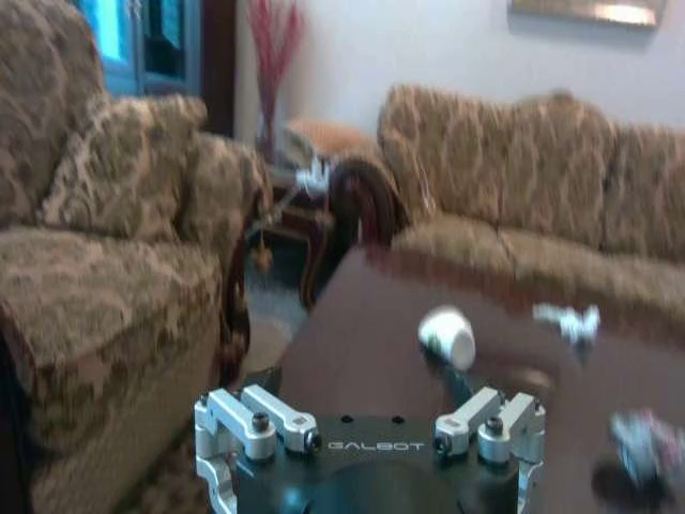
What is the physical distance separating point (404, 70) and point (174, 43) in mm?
1492

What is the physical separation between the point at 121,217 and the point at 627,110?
102.38 inches

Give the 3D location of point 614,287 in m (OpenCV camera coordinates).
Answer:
(1.056, 0.083, 1.358)

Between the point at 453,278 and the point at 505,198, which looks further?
the point at 505,198

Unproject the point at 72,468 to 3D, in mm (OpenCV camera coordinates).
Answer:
(-551, 315, 691)

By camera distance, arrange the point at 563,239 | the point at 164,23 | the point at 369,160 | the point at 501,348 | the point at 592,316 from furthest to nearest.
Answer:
the point at 164,23 > the point at 563,239 > the point at 369,160 > the point at 592,316 > the point at 501,348

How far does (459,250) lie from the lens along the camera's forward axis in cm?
150.7

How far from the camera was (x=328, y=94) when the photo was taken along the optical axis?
2.428 m

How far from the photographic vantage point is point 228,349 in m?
1.211

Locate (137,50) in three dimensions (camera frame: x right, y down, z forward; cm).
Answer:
(-138.6, -103.6, 229.0)

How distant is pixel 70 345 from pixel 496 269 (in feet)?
4.555

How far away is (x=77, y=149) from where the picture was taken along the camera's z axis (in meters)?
1.085

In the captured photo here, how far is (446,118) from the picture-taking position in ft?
6.597

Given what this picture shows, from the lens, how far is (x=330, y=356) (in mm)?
593

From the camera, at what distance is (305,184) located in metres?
1.734

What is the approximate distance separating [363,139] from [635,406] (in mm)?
1761

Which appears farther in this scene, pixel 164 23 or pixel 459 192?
pixel 164 23

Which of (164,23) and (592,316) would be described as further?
(164,23)

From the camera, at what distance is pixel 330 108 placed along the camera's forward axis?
8.005 ft

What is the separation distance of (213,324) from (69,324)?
0.466 m

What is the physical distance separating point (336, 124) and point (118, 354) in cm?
175.7

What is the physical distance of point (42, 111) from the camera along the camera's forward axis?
1.093 m

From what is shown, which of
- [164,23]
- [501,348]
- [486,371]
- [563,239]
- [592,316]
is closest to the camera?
[486,371]
